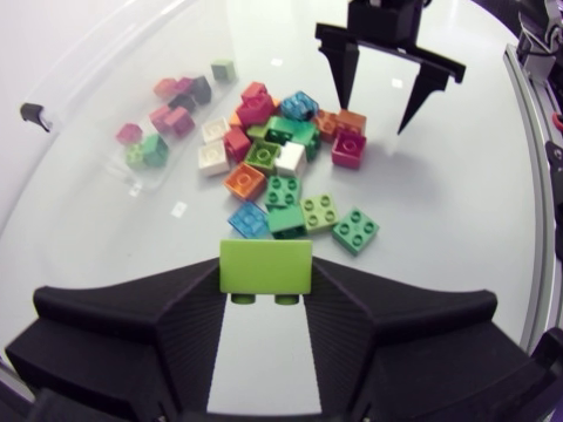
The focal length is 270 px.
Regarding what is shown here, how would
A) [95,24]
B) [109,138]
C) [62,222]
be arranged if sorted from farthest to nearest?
[95,24] → [62,222] → [109,138]

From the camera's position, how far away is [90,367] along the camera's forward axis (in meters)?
0.033

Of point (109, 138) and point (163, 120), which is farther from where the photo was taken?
point (163, 120)

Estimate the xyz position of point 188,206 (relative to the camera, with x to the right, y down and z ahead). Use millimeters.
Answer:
(-107, -4, 293)

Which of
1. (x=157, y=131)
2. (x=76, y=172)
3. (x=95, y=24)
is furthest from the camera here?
(x=95, y=24)

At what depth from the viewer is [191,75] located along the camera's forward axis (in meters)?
0.282

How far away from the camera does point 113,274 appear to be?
0.270 m

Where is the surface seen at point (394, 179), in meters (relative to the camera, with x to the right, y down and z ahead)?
(0.122, -0.032, 0.267)

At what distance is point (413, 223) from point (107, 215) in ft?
1.234

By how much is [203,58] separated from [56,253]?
36.2cm

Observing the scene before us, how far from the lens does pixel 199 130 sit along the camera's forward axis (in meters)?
0.344

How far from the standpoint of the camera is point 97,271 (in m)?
0.275

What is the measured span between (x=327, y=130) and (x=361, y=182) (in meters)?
0.069

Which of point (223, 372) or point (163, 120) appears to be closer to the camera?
point (223, 372)

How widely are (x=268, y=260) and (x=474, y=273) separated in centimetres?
23.6

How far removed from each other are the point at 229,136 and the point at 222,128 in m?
0.034

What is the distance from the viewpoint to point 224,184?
271 millimetres

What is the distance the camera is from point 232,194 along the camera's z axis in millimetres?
291

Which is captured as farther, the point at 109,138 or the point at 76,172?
the point at 76,172

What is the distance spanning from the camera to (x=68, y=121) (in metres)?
0.153

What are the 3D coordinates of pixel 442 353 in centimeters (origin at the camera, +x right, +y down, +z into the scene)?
(3.2, 2.9, 4.0)

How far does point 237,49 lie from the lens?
0.427m

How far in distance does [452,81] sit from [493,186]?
189mm
